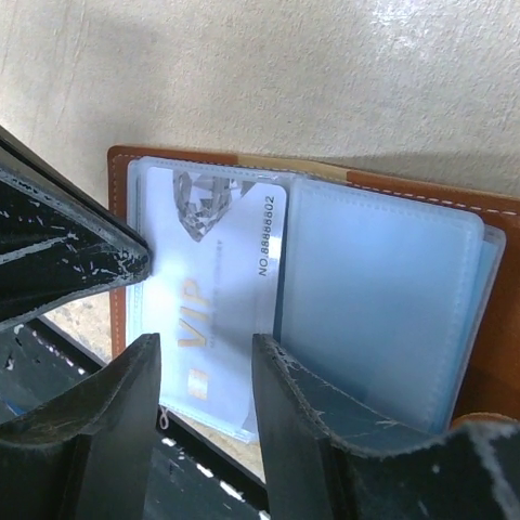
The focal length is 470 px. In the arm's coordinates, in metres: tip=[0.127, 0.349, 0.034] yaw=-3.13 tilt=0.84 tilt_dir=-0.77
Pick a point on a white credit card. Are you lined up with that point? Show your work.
White credit card: pixel (206, 210)
Spot straight below the gripper: (230, 335)
Error right in the image ≈ -0.009 m
Error up in the image ≈ 0.041 m
Image right, in the arm's axes = (cos(yaw), sin(yaw)) = (cos(-3.13), sin(-3.13)) = (-1.000, -0.012)
Image up, in the arm's axes = (-sin(yaw), cos(yaw)) = (0.012, -1.000)
Move = error right · image right + error up · image up = -0.009 · (-1.000, -0.012) + 0.041 · (0.012, -1.000) = (0.009, -0.041) m
Target = tip + move = (0.127, 0.349) + (0.009, -0.041) = (0.136, 0.308) m
Length of the move = √(0.009² + (-0.041)²) = 0.042 m
Lined up (within 0.02 m)? 0.042 ≥ 0.02, so no
